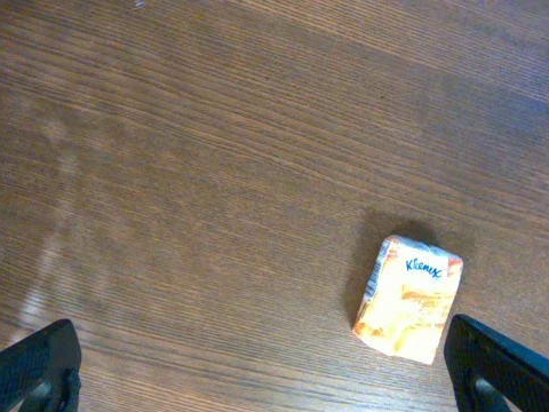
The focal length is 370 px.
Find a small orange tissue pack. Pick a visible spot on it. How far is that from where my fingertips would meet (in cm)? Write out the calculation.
Where the fingertips would meet: pixel (261, 338), depth ≈ 9.5 cm
Small orange tissue pack: pixel (418, 270), depth ≈ 24.8 cm
Forward = object depth − fingertip depth = 24.8 − 9.5 = 15.3 cm
Right of the fingertips ≈ 10.3 cm
Down from the fingertips ≈ 0.9 cm
Distance = √(forward² + right² + down²) = √(15.3² + 10.3² + 0.9²) = 18.5 cm
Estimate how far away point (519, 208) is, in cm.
27.9
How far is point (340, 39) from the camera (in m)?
0.27
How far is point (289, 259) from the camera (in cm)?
27.0
